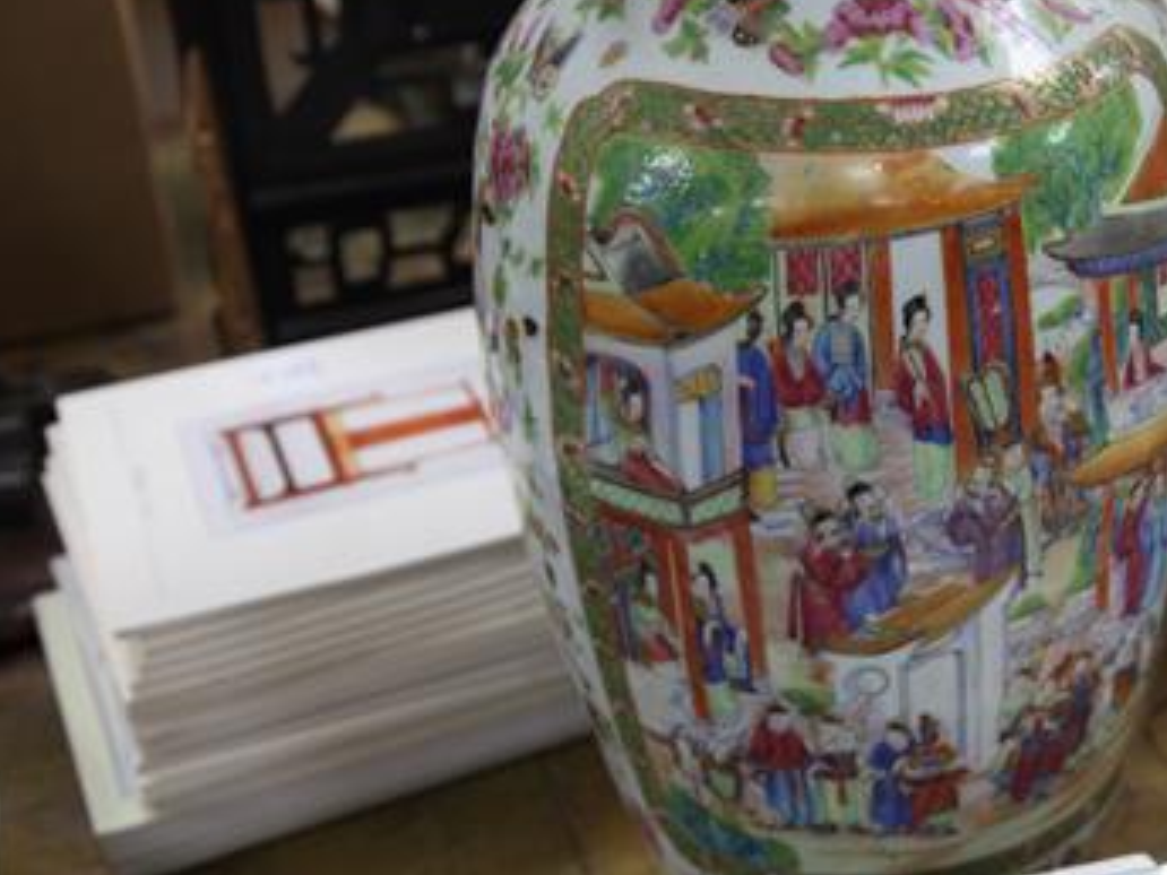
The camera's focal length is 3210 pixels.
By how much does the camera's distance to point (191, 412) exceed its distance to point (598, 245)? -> approximately 11.5 in
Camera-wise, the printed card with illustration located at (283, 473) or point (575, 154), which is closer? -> point (575, 154)
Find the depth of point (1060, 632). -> approximately 40.5 in
